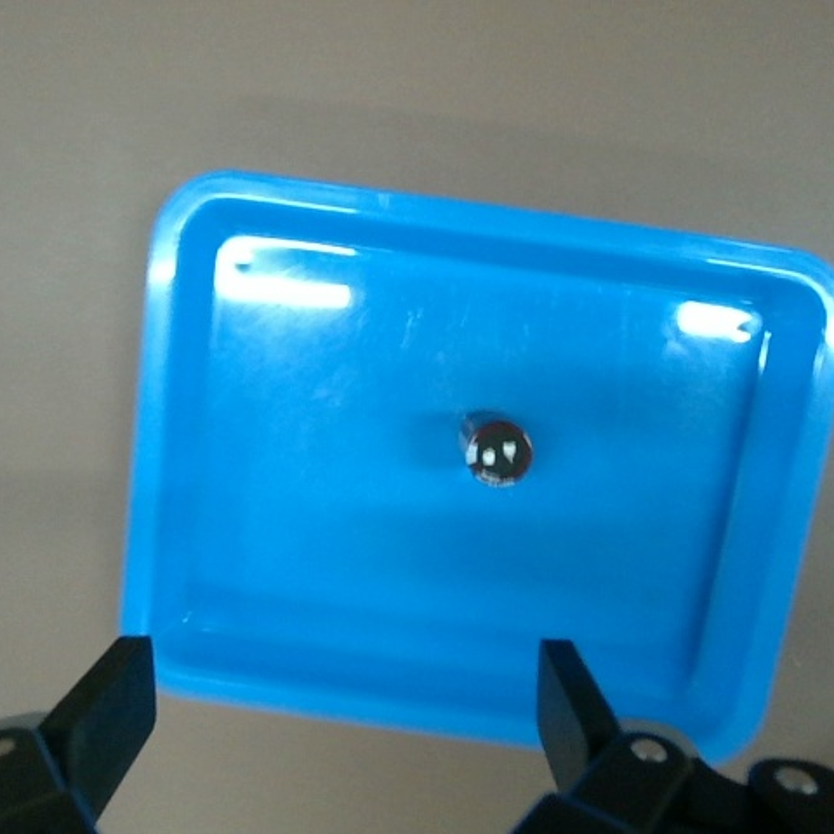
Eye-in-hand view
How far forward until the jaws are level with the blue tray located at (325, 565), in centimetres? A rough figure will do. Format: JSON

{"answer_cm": 20}

